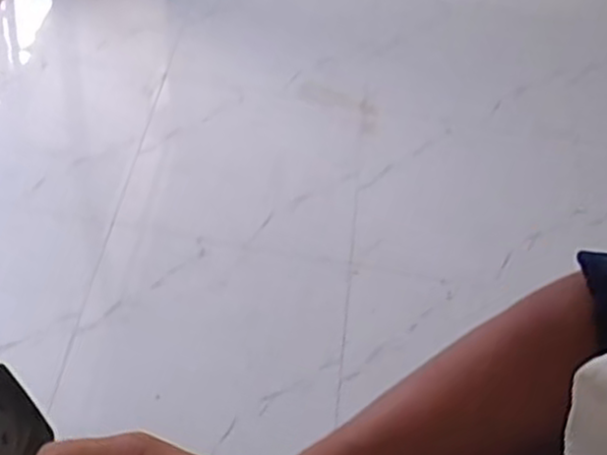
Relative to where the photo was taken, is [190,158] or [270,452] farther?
[190,158]

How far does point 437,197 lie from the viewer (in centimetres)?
200.1

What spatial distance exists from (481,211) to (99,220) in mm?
963

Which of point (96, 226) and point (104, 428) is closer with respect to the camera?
point (104, 428)

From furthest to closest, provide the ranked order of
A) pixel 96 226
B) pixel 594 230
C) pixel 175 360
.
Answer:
pixel 594 230
pixel 96 226
pixel 175 360

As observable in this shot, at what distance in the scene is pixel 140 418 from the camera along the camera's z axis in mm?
1495

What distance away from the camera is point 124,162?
205.9 cm

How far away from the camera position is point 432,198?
198.9cm

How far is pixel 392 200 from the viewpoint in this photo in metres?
1.986

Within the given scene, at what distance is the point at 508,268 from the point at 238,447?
0.814 m

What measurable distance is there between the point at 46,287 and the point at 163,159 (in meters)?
0.643

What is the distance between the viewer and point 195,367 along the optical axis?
160.2 centimetres

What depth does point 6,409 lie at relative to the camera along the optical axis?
1.327 meters

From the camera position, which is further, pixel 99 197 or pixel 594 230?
pixel 594 230

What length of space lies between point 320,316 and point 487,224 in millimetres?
538

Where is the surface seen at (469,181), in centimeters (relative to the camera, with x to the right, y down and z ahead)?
(41.7, -11.3, 203.1)

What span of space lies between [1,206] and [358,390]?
0.960 metres

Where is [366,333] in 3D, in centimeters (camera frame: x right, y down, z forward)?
(13.9, 24.6, 174.7)

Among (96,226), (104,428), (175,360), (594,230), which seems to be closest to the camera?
(104,428)

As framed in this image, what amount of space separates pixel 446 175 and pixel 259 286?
0.610 meters

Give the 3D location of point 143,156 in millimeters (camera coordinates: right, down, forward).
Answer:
(-472, -206, 2192)

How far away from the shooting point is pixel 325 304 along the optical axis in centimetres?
175.4

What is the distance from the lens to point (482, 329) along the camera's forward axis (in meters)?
0.435
